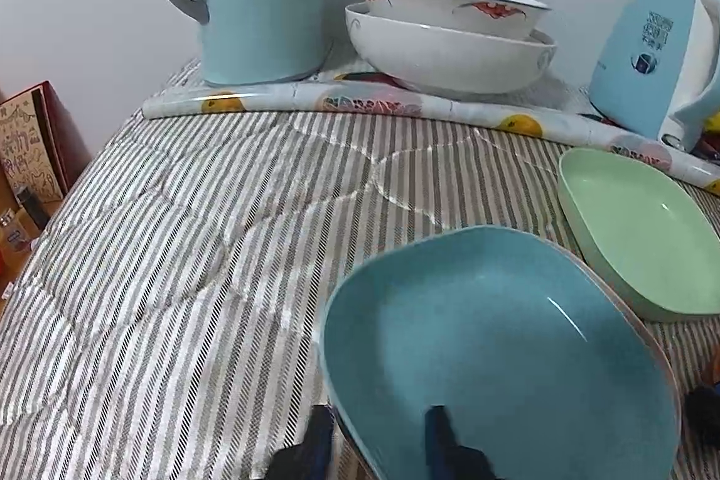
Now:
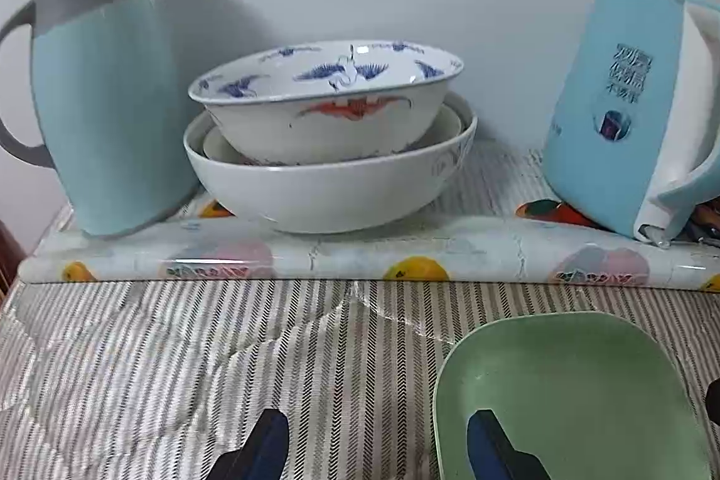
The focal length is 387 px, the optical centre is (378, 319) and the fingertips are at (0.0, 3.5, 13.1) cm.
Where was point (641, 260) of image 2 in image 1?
[666, 153]
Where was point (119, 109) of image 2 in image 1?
out of view
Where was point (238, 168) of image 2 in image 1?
[412, 25]
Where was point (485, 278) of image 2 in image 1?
[565, 139]
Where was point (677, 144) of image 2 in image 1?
[688, 80]
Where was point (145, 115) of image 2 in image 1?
out of view
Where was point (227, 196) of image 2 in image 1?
[383, 53]
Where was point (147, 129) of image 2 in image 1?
[296, 9]
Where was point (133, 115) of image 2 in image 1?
out of view
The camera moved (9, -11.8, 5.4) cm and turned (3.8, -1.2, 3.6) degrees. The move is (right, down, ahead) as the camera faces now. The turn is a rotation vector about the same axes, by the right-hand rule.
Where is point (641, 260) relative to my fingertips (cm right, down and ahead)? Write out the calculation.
In image 1: (666, 153)
Lens distortion: too large to triangulate
Depth by eye: about 21.5 cm
Right of the camera: about 17.8 cm
Down from the camera: about -4.0 cm
From the fingertips = (right, down, depth) - fingertips = (17.8, -4.0, 21.5) - (0.0, 3.5, 13.1) = (17.8, -7.5, 8.4) cm
Would closing now pinch that exact spot? no
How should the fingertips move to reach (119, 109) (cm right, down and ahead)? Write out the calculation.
In image 1: out of view, so can't triangulate
Depth by eye: about 19.4 cm
Right of the camera: about -18.0 cm
Down from the camera: about -14.6 cm
From the fingertips = (right, down, depth) - fingertips = (-18.0, -14.6, 19.4) - (0.0, 3.5, 13.1) = (-18.0, -18.1, 6.3) cm
Would closing now pinch that exact spot? no
